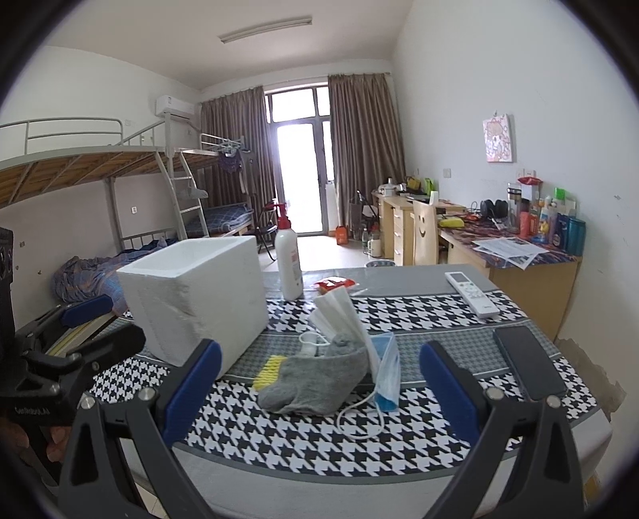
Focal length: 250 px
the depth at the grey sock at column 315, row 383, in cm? It's roughly 24.2 centimetres from the lens.
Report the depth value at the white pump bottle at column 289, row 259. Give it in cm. 48.2 centimetres, roughly.
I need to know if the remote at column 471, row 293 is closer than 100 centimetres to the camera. yes
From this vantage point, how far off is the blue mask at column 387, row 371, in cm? Approximately 25.9 centimetres.
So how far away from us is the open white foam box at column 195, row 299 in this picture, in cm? The open white foam box at column 195, row 299 sits about 26.1 centimetres away.
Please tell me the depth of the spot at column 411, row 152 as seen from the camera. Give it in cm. 301.0 centimetres.
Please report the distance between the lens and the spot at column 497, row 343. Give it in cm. 29.8 centimetres or so.
